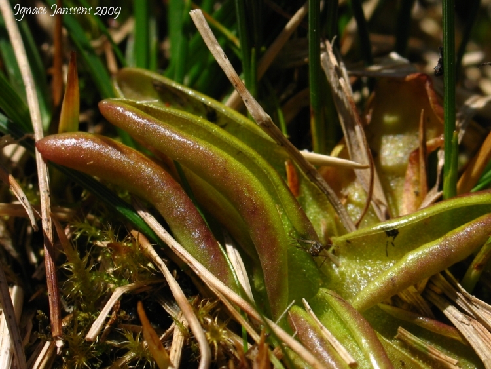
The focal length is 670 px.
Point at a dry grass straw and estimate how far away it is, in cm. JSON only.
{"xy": [266, 120], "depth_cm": 6.7}
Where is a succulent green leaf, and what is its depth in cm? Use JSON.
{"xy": [235, 193], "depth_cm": 6.5}
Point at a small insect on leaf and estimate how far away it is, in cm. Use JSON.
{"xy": [315, 248], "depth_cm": 6.7}
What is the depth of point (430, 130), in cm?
7.5
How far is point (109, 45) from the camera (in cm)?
9.0
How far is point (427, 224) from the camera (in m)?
0.07
